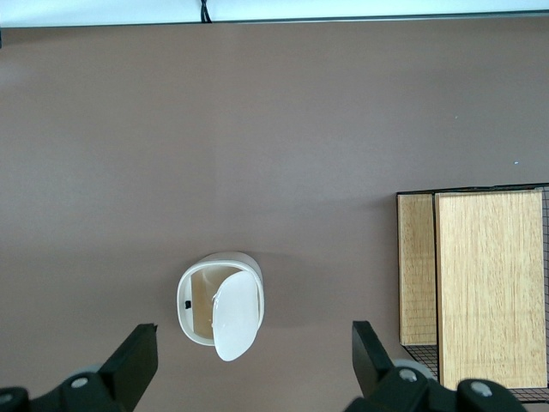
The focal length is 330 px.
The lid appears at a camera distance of 18.4 inches.
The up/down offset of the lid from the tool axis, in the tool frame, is 6.0 inches down.
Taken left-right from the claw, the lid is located 2.1 inches to the left.
